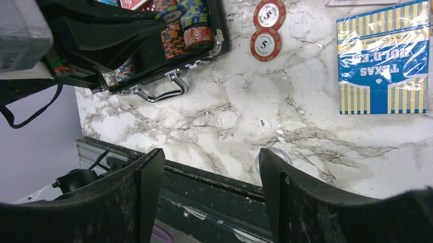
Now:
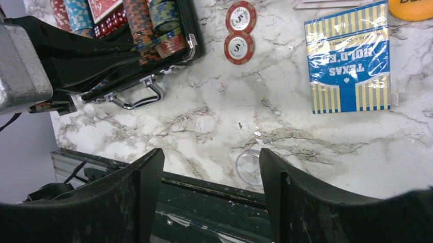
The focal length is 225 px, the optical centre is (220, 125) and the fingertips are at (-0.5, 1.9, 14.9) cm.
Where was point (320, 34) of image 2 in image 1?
[352, 33]
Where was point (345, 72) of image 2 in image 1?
[378, 72]
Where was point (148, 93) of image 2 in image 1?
[172, 87]
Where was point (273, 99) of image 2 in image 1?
[298, 98]
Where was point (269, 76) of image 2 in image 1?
[296, 74]
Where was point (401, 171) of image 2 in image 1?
out of view
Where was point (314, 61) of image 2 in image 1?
[345, 60]
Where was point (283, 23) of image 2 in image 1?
[313, 20]
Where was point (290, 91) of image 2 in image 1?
[316, 90]
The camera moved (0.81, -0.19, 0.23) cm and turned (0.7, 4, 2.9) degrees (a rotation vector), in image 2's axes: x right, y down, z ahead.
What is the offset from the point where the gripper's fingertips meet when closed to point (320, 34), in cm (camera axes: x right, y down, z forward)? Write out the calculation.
In image 1: (352, 33)
Lens distortion: small
With the camera's turn undone = (352, 33) rotated by (-0.7, -4, -2.9) degrees = (327, 34)
Shift in x = 327 - 320 = 7 px, too small to triangulate
Depth by eye ≈ 20.8 cm
Right of the camera = (x - centre x) × depth / focal length = (320 - 220) × 20.8 / 225 = 9.2 cm
Down from the camera = (y - centre y) × depth / focal length = (34 - 125) × 20.8 / 225 = -8.4 cm
From the fingertips = (right, down, depth) - fingertips = (9.2, -8.4, 20.8) - (-0.5, 1.9, 14.9) = (9.7, -10.3, 5.9) cm
Between the fingers? no
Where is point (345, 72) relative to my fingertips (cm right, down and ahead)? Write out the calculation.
In image 1: (378, 72)
Lens distortion: small
With the camera's turn undone = (378, 72) rotated by (-0.7, -4, -2.9) degrees = (353, 70)
Shift in x = 353 - 345 = 8 px, too small to triangulate
Depth by eye ≈ 20.3 cm
Right of the camera ≈ 11.5 cm
Down from the camera ≈ -4.8 cm
From the fingertips = (right, down, depth) - fingertips = (11.5, -4.8, 20.3) - (-0.5, 1.9, 14.9) = (12.0, -6.7, 5.4) cm
Between the fingers? no
